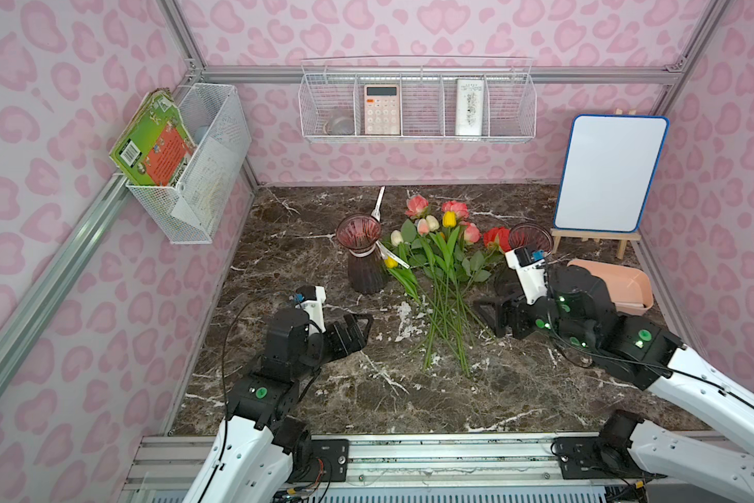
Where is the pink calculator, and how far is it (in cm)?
(381, 101), 95.8 cm
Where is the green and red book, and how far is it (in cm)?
(158, 146), 73.8 cm
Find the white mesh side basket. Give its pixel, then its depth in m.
(189, 208), 0.732 m
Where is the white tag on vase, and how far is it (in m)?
(393, 257), 0.949 m
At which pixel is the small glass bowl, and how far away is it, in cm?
(343, 125), 96.9 cm
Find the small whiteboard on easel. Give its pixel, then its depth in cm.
(605, 191), 95.6 cm
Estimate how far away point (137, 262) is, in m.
0.783
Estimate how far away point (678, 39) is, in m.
0.932
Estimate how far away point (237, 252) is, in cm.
108.2
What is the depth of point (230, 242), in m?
1.143
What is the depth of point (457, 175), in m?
1.267
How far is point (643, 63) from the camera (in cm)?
97.3
